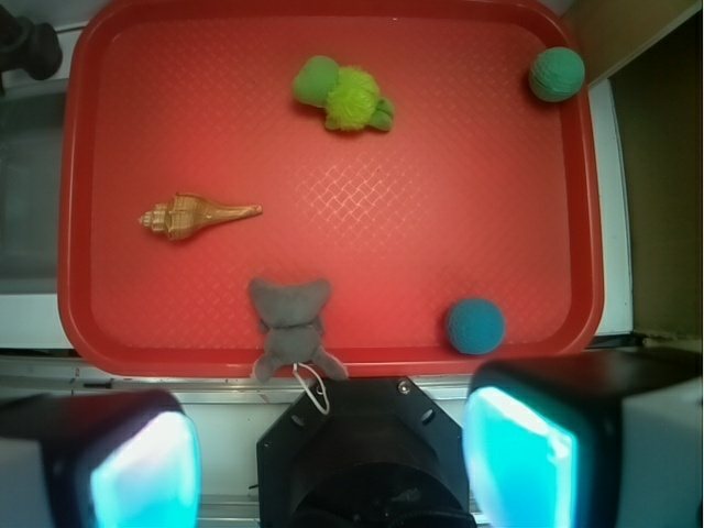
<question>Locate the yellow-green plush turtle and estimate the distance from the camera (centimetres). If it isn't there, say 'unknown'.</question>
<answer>(347, 97), 24.3 cm</answer>
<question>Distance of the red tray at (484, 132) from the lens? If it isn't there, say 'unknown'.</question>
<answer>~26.5 cm</answer>
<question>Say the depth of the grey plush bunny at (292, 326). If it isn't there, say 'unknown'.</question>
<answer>~24.4 cm</answer>
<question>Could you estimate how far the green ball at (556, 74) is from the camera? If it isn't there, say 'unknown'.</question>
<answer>~23.3 cm</answer>
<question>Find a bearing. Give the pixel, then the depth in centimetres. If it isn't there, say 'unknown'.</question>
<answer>unknown</answer>
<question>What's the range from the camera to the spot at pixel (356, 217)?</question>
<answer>~26.3 cm</answer>
